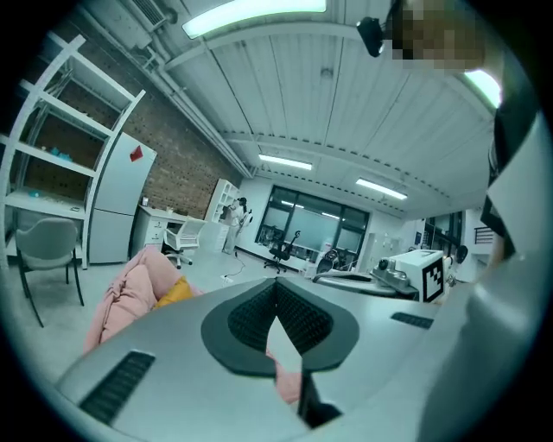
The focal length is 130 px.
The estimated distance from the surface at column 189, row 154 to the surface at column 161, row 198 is one hundred two centimetres.
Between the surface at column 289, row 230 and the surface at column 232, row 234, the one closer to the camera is the surface at column 232, row 234.
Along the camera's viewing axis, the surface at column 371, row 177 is two hundred fifty-five centimetres out.
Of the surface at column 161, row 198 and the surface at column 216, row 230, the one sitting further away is the surface at column 216, row 230.
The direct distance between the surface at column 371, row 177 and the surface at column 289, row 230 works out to two hundred seventy-seven centimetres.
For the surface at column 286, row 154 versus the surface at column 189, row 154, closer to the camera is the surface at column 189, row 154.
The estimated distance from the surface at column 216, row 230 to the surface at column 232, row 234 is fifty-one centimetres.
